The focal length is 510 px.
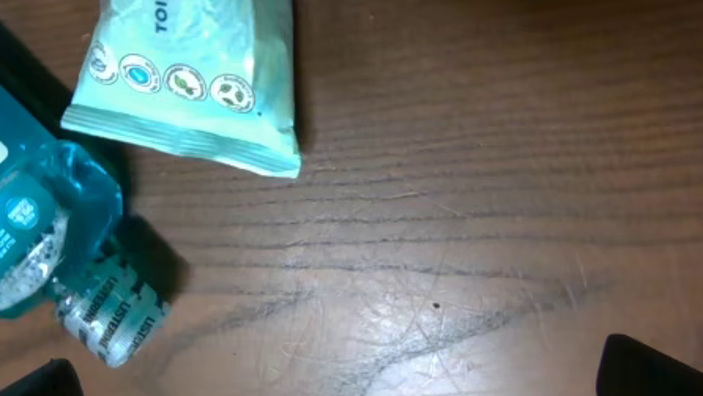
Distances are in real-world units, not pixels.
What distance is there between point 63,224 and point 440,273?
5.39 inches

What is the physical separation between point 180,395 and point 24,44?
0.526 feet

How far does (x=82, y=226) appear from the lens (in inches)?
7.02

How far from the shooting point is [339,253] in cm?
19.8

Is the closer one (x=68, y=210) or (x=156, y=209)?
(x=68, y=210)

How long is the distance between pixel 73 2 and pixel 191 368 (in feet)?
0.511

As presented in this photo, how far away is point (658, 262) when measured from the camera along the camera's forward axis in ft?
0.604

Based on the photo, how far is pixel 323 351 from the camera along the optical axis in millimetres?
211

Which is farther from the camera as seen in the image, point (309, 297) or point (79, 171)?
point (309, 297)

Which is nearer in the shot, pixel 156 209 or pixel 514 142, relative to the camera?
pixel 514 142

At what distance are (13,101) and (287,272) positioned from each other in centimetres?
12.1

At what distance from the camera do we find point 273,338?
212 mm

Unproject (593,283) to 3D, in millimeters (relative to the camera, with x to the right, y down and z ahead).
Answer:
(88, 31, 189)

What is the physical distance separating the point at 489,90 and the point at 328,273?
3.54 inches

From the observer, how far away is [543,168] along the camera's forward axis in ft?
0.592

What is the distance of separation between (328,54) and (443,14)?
0.041m

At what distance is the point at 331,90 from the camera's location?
18.3 cm

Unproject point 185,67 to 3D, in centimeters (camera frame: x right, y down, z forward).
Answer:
(-5.1, -4.0, 15.4)

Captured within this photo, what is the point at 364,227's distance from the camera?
0.637 feet

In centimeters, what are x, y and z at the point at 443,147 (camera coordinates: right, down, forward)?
(3.2, -1.8, 18.3)

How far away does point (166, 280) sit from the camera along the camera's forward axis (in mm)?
211
